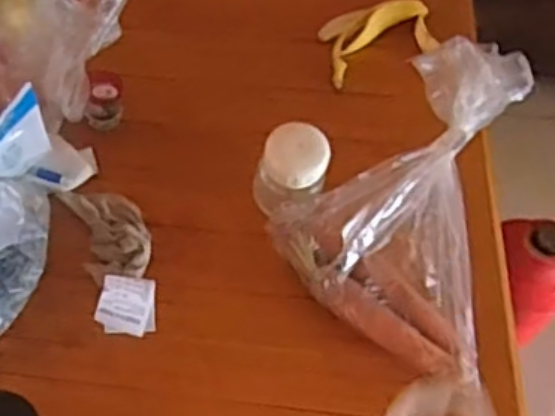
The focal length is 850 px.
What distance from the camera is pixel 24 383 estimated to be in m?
0.86

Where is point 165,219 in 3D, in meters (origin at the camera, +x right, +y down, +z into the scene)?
(-0.134, 0.013, 1.003)

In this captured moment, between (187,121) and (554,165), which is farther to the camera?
(554,165)

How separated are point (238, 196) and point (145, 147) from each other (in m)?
0.15

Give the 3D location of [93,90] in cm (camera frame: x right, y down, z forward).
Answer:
(-21.8, -13.9, 98.2)

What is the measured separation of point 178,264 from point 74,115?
0.21 meters

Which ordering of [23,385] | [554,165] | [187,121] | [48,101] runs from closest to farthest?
[23,385] → [48,101] → [187,121] → [554,165]

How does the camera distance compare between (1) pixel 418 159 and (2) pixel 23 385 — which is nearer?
(2) pixel 23 385

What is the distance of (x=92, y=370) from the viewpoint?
0.89 m

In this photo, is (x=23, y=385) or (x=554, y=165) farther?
(x=554, y=165)

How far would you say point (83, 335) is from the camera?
904 millimetres

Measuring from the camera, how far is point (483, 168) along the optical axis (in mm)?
1073

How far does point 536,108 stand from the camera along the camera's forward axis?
6.099 feet

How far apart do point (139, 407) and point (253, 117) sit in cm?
41.4

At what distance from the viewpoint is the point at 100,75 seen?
100.6cm

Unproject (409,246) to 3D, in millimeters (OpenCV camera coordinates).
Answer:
(138, 40, 957)

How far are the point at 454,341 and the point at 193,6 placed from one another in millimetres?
561

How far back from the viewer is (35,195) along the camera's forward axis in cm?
92.5

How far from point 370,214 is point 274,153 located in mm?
124

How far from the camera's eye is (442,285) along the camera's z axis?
952 mm

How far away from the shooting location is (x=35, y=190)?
0.95m

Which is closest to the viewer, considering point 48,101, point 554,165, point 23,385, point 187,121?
point 23,385

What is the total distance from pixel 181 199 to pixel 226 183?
5.9cm
